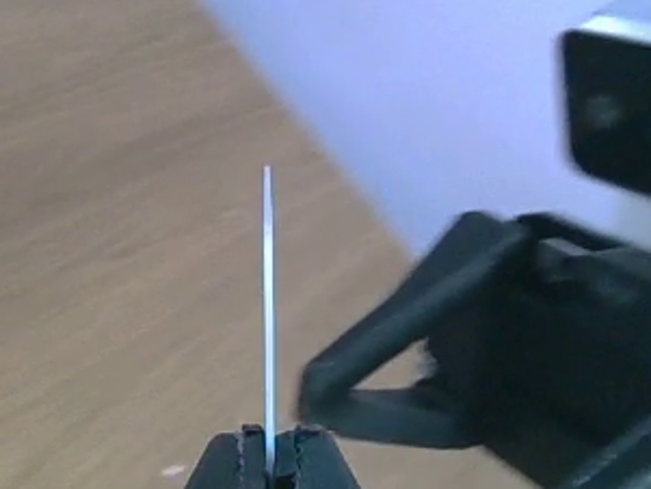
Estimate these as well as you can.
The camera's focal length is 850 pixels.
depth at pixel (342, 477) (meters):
0.082
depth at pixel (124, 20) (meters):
0.714
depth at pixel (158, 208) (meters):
0.616
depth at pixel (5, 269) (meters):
0.507
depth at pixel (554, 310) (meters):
0.229
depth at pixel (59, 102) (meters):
0.611
